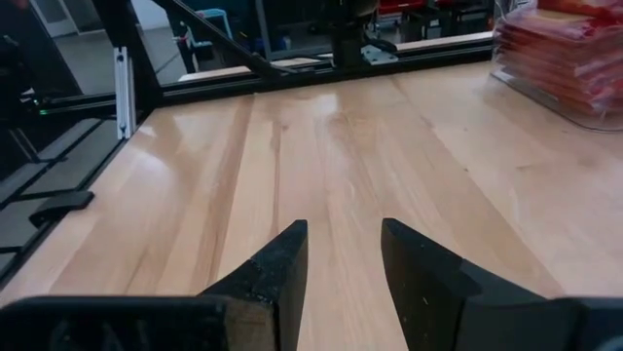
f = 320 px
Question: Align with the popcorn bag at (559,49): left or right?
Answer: right

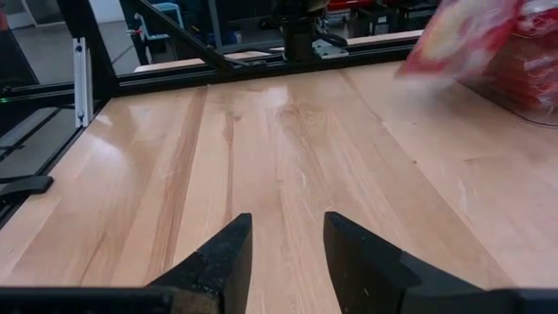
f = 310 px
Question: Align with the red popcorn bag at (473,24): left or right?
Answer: right

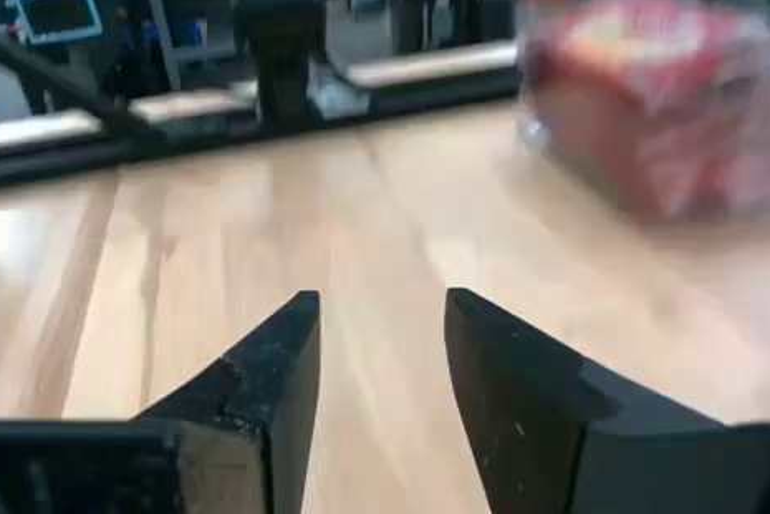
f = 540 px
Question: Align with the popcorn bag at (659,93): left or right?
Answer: right

